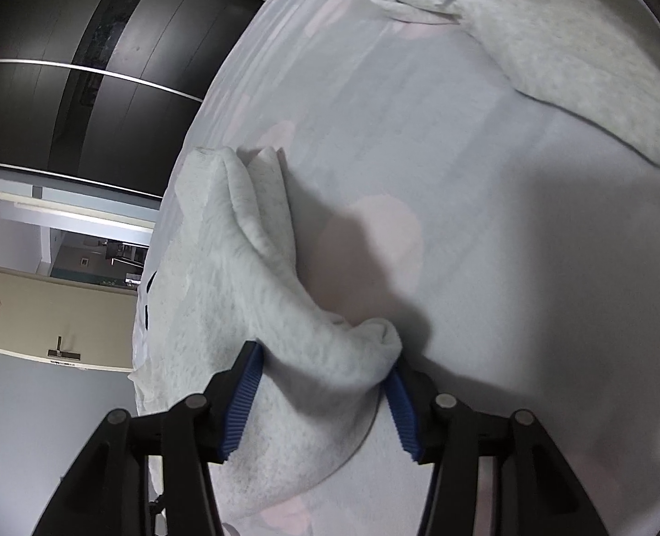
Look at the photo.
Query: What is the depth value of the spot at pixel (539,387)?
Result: 2.9 inches or so.
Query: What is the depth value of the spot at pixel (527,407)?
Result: 3.0 inches or so.
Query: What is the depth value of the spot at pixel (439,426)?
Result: 2.7 inches or so.
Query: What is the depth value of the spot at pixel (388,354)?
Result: 4.0 inches or so.
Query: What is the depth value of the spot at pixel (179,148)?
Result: 58.3 inches or so.
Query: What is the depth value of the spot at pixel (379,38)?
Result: 6.4 inches or so.
